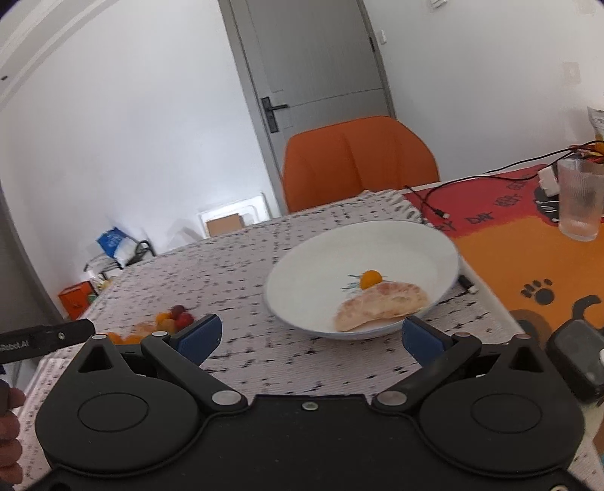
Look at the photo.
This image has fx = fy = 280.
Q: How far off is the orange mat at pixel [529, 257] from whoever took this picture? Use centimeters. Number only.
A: 26.7
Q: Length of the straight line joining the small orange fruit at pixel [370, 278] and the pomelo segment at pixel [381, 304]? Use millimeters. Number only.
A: 52
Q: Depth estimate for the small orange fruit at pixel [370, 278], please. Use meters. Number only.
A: 0.291
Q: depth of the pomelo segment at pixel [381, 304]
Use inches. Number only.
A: 9.5
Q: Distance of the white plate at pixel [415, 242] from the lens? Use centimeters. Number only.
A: 31.5
